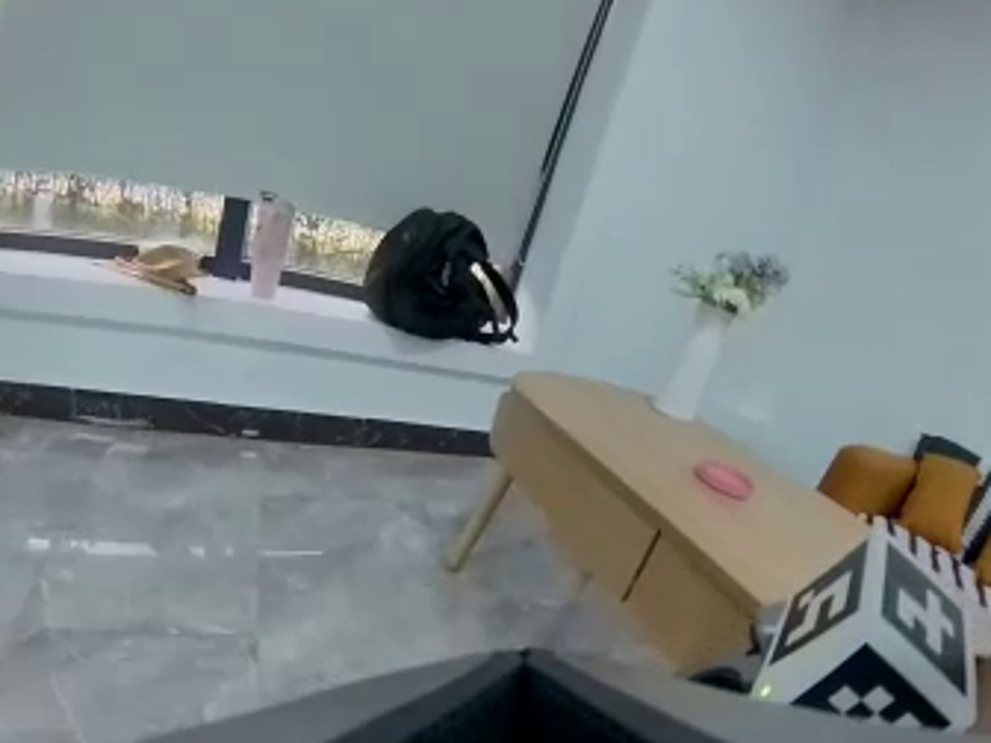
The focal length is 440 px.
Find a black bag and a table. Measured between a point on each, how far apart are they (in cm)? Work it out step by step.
Black bag: at (437, 278), depth ≈ 106.2 cm
Table: at (647, 482), depth ≈ 50.0 cm
Offset across the image ≈ 56.4 cm
Depth offset = 106.2 − 50.0 = 56.2 cm
Straight-line distance = √(offset across the image² + depth offset²) = √(56.4² + 56.2²) = 79.6 cm
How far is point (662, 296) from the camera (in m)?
1.48
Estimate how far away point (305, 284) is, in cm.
124.6
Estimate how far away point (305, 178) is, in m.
1.07
